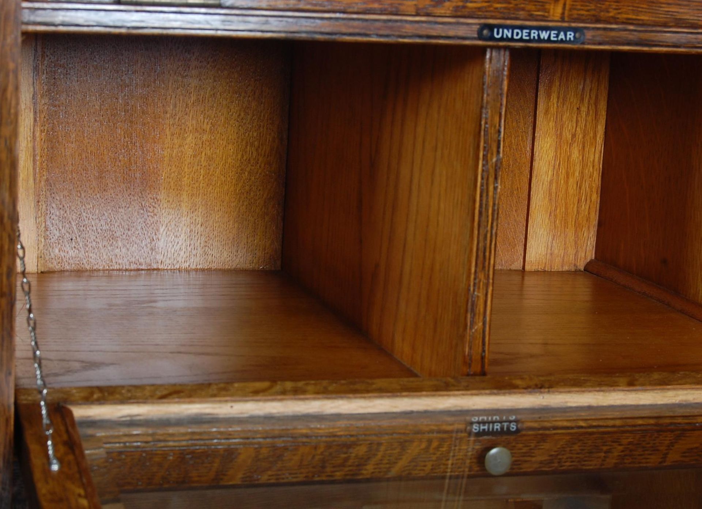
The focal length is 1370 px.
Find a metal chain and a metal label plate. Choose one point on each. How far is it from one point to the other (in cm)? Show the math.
Metal chain: at (38, 359), depth: about 76.8 cm
Metal label plate: at (530, 34), depth: about 80.8 cm
Gap in the image plane: about 33.8 cm
Depth gap = 80.8 - 76.8 = 4.0 cm
Straight-line distance = sqrt(gap in the image plane^2 + depth gap^2) = sqrt(33.8^2 + 4.0^2) = 34.0 cm
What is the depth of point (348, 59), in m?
0.992
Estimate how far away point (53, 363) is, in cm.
84.4
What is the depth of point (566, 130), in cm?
118.9
